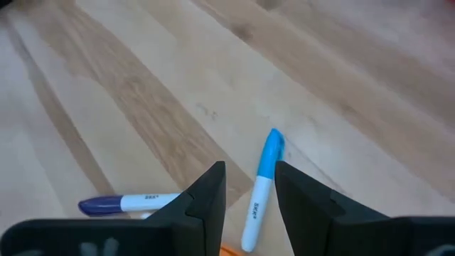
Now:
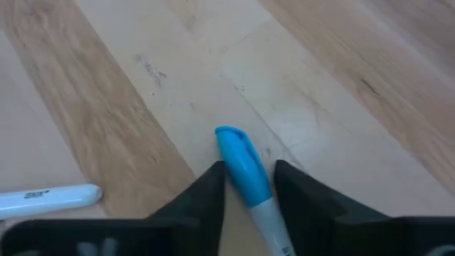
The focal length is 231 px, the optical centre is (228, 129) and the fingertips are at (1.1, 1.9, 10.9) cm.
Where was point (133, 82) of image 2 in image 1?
[198, 120]
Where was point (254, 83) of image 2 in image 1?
[274, 115]
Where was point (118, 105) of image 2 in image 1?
[190, 136]
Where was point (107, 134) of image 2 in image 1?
[186, 155]
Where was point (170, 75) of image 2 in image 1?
[221, 112]
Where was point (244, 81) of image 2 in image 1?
[267, 114]
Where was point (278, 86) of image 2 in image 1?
[290, 116]
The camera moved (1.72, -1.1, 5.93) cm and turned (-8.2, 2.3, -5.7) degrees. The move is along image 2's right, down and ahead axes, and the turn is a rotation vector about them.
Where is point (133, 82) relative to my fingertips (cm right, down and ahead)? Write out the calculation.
Match in image 1: (198, 120)
Lens distortion: small
With the camera's turn undone = (198, 120) rotated by (8.2, -2.3, 5.7) degrees = (191, 83)
Parallax in x = 191 - 133 = 58 px
Pixels from centre = 191 - 228 = -37 px
Depth = (focal length * move right - pixels from centre * move ahead) / parallax = (231 * 1.72 - (-37) * 5.93) / 58 = (397.32 - (-219.41)) / 58 = 616.73 / 58 = 10.6 cm
Right of the camera = (x - centre x) * depth / focal length = (133 - 228) * 10.6 / 231 = -4.4 cm
Down from the camera = (y - centre y) * depth / focal length = (82 - 129) * 10.6 / 231 = -2.2 cm
Offset = (right, down, depth) - fingertips = (-4.4, -2.2, 10.6) - (1.1, 1.9, 10.9) = (-5.5, -4.1, -0.3) cm
Would closing now pinch that exact spot? no
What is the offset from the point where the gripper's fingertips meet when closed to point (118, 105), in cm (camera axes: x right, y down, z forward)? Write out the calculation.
Match in image 1: (190, 136)
Lens distortion: small
With the camera's turn undone = (190, 136) rotated by (8.2, -2.3, 5.7) degrees = (181, 98)
Parallax in x = 181 - 118 = 63 px
Pixels from centre = 181 - 228 = -47 px
Depth = (focal length * move right - pixels from centre * move ahead) / parallax = (231 * 1.72 - (-47) * 5.93) / 63 = (397.32 - (-278.71)) / 63 = 676.03 / 63 = 10.7 cm
Right of the camera = (x - centre x) * depth / focal length = (118 - 228) * 10.7 / 231 = -5.1 cm
Down from the camera = (y - centre y) * depth / focal length = (105 - 129) * 10.7 / 231 = -1.1 cm
Offset = (right, down, depth) - fingertips = (-5.1, -1.1, 10.7) - (1.1, 1.9, 10.9) = (-6.2, -3.0, -0.2) cm
Would closing now pinch that exact spot? no
